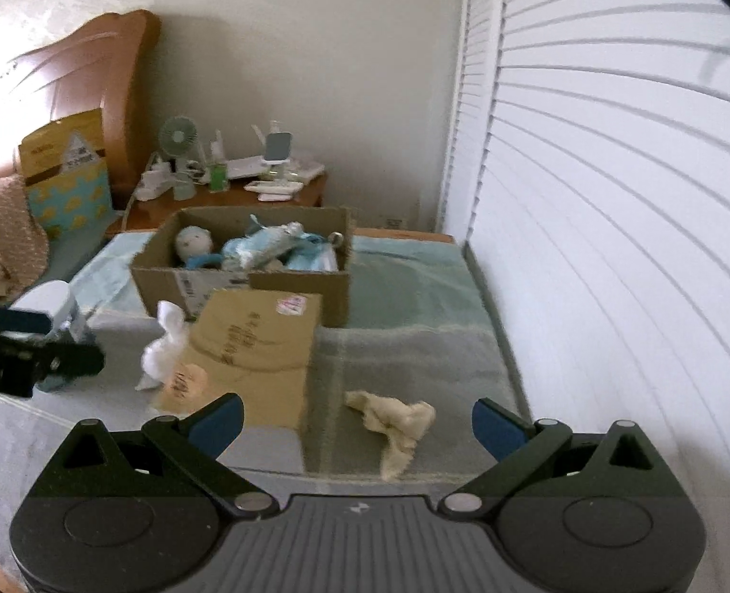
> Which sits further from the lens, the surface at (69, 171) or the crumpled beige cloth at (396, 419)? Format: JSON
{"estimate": "surface at (69, 171)"}
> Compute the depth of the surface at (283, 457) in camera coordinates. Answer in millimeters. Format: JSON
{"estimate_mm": 202}
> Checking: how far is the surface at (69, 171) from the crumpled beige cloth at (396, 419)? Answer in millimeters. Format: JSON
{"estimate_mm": 953}
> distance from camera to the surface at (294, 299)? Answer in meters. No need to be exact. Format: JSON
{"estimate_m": 0.28}
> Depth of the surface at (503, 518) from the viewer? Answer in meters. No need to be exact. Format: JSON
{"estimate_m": 0.05}
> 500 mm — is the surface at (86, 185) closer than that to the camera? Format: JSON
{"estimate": false}
